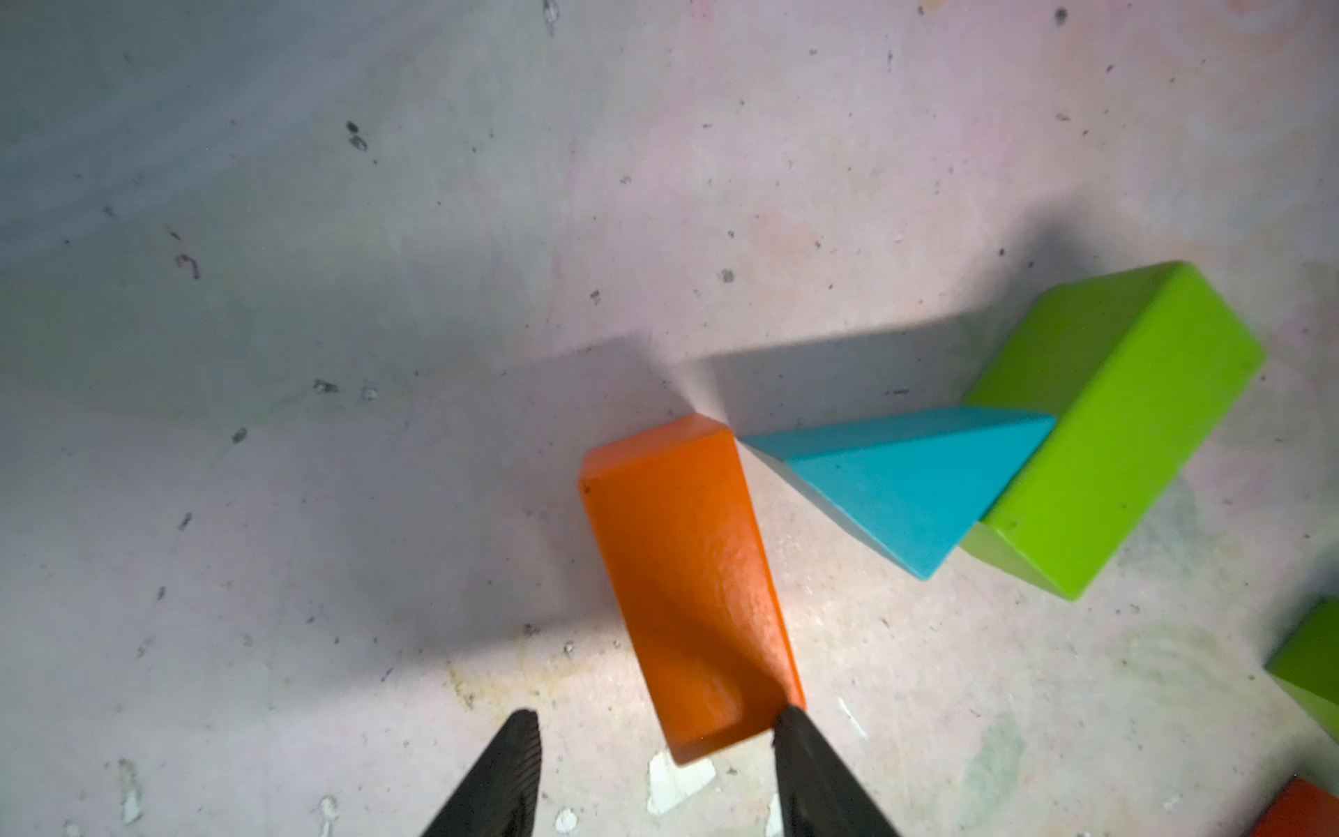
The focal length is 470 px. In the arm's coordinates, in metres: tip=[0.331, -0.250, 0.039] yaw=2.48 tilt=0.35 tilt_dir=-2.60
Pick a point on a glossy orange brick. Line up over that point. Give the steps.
Glossy orange brick: pixel (727, 695)
Spot straight below the gripper: (658, 705)
Offset right in the picture ≈ 0.013 m
Offset up in the picture ≈ 0.005 m
Picture right, in the arm's axes = (cos(yaw), sin(yaw)) = (cos(2.48), sin(2.48)) = (-0.789, 0.614)
Picture up, in the arm's axes = (-sin(yaw), cos(yaw)) = (-0.614, -0.789)
Move = offset right × picture right + offset up × picture up = 0.013 × (-0.789, 0.614) + 0.005 × (-0.614, -0.789) = (-0.013, 0.004) m
Goal = tip + move = (0.331, -0.250) + (-0.013, 0.004) = (0.318, -0.246) m
Length of the move = √((-0.013)² + 0.004²) = 0.014 m
Already lined up (within 0.02 m)? 0.014 < 0.02, so yes
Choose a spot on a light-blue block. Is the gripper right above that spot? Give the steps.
Light-blue block: pixel (904, 478)
Spot straight below the gripper: (658, 705)
Offset right in the picture ≈ 0.047 m
Offset up in the picture ≈ 0.043 m
Picture right, in the arm's axes = (cos(yaw), sin(yaw)) = (cos(2.48), sin(2.48)) = (-0.789, 0.614)
Picture up, in the arm's axes = (-sin(yaw), cos(yaw)) = (-0.614, -0.789)
Move = offset right × picture right + offset up × picture up = 0.047 × (-0.789, 0.614) + 0.043 × (-0.614, -0.789) = (-0.063, -0.005) m
Goal = tip + move = (0.331, -0.250) + (-0.063, -0.005) = (0.268, -0.255) m
Length of the move = √((-0.063)² + (-0.005)²) = 0.063 m
Lined up (within 0.02 m)? 0.063 ≥ 0.02, so no
